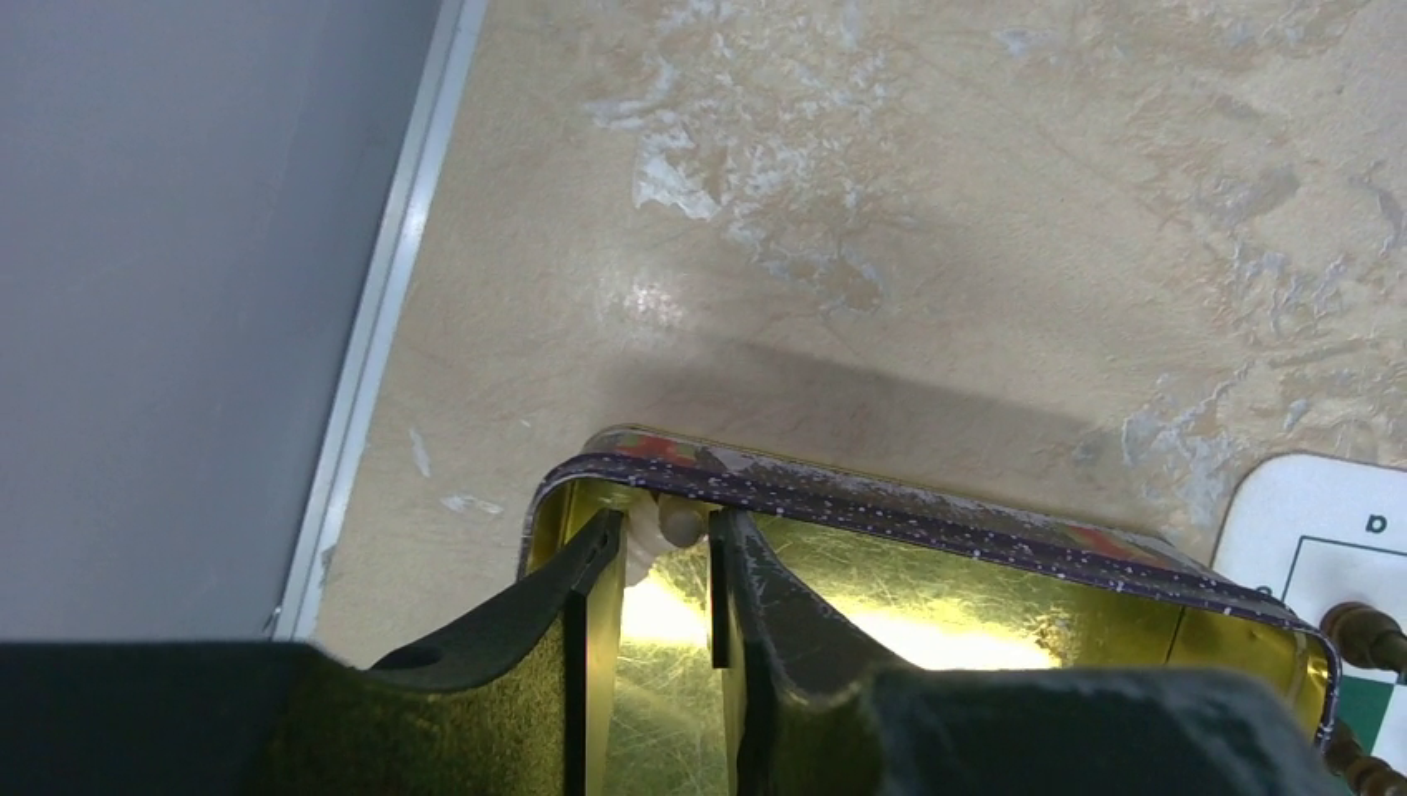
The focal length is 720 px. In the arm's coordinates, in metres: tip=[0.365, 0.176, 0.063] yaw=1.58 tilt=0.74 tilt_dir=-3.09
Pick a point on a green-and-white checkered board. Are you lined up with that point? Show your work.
Green-and-white checkered board: pixel (1311, 546)
Where the gripper would land, going straight down: (679, 516)
Error right in the picture: about 0.168 m
Error up in the picture: about -0.017 m
Picture right, in the arm's axes = (cos(yaw), sin(yaw)) = (cos(1.58), sin(1.58)) = (-0.009, 1.000)
Picture up, in the arm's axes = (-sin(yaw), cos(yaw)) = (-1.000, -0.009)
Move = error right * picture right + error up * picture up = 0.168 * (-0.009, 1.000) + (-0.017) * (-1.000, -0.009) = (0.015, 0.168) m
Target = tip + move = (0.365, 0.176) + (0.015, 0.168) = (0.380, 0.344) m
Length of the move = sqrt(0.015^2 + 0.168^2) = 0.169 m
Lined up (within 0.02 m)? 0.169 >= 0.02, so no
